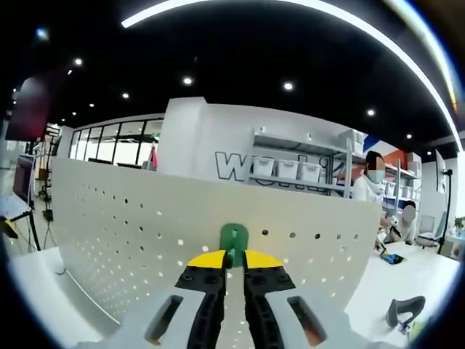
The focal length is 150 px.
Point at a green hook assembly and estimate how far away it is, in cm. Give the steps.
Position in the image: (234, 237)
Opposite edges: (219, 245), (247, 245)
Apparent size = 247 - 219 = 28 px
True size ≈ 2.5 cm
Distance = focal length * true size / apparent size = 150 * 2.5 / 28 = 13.4 cm
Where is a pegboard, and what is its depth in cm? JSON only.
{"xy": [131, 233], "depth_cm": 14.4}
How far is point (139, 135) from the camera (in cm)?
327.0
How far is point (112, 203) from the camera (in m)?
0.149
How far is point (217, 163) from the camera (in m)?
2.625
